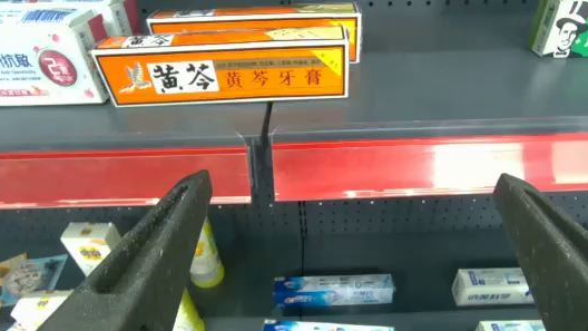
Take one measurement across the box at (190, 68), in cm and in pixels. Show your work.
Real size ≈ 19.2 cm
Endpoints: (101, 73), (346, 62)
Apparent size = √((346 − 101)² + (73 − 62)²) = 245 px
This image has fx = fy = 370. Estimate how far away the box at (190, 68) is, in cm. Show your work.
Depth = focal length × real size / apparent size = 370 × 19.2 / 245 = 29.0 cm
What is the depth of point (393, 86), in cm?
32.2
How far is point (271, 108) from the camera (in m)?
0.308
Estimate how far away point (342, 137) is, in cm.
26.5
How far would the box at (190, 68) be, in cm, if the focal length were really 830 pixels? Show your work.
Depth = focal length × real size / apparent size = 830 × 19.2 / 245 = 65.0 cm
